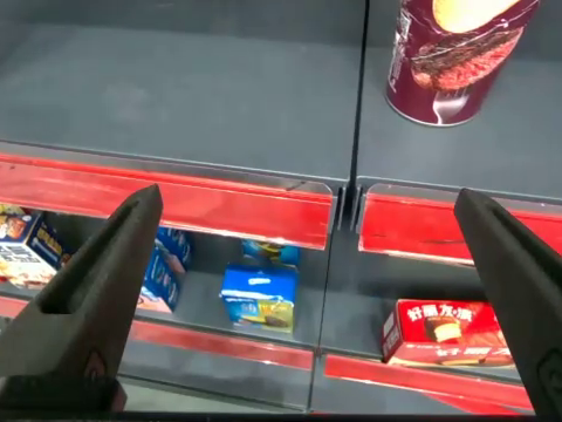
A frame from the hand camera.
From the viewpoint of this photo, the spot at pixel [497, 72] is 233 millimeters away.
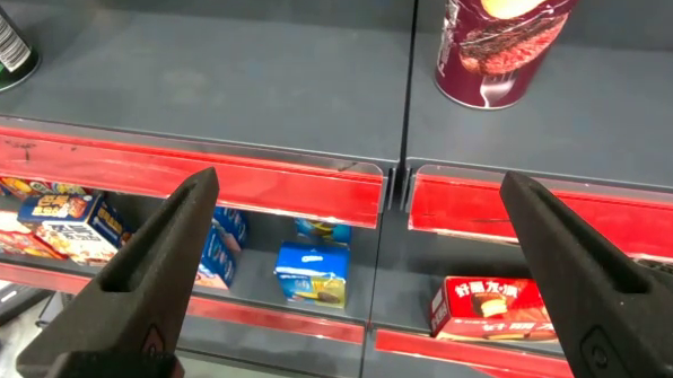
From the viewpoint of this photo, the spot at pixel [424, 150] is 245 millimeters away.
